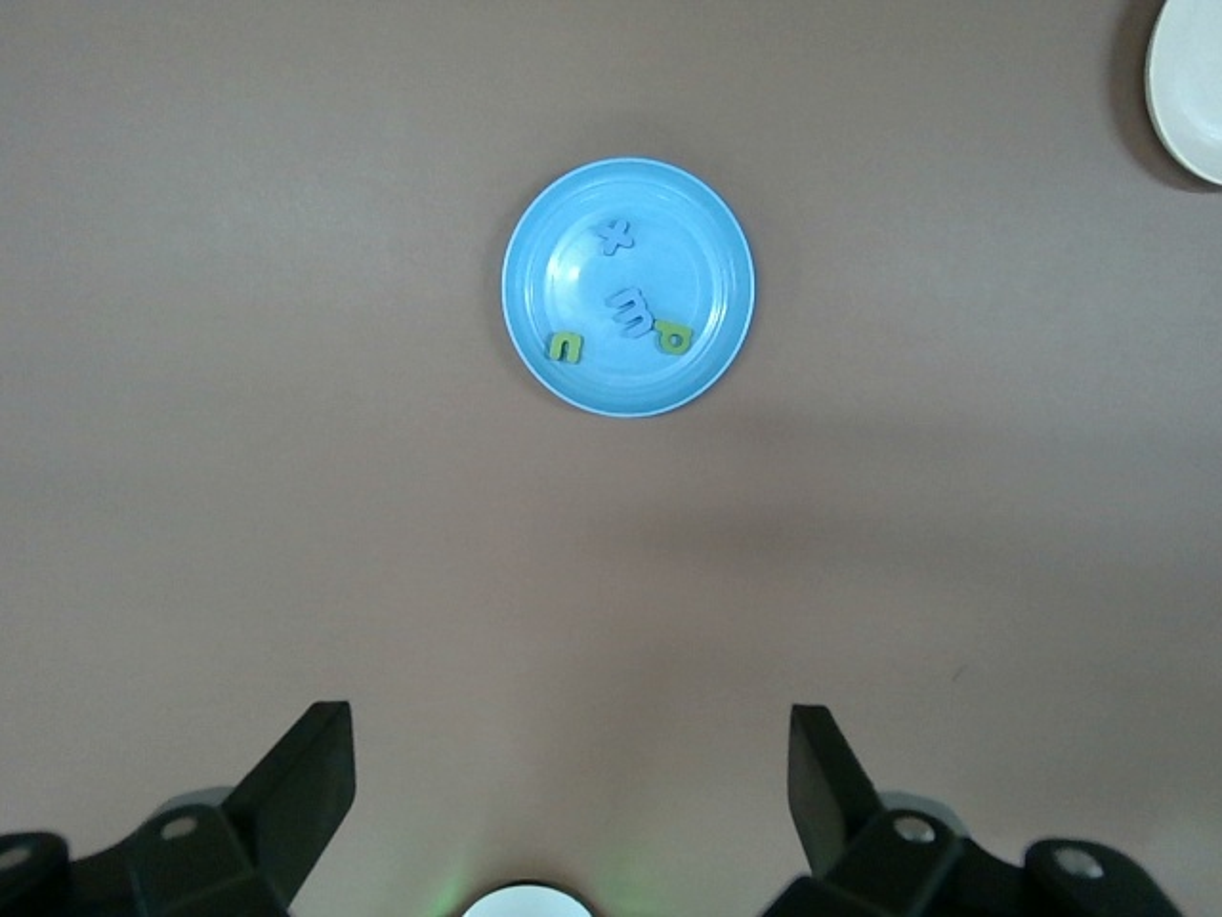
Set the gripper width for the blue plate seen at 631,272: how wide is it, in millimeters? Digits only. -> 198
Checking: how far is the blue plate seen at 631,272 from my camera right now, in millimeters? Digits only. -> 598
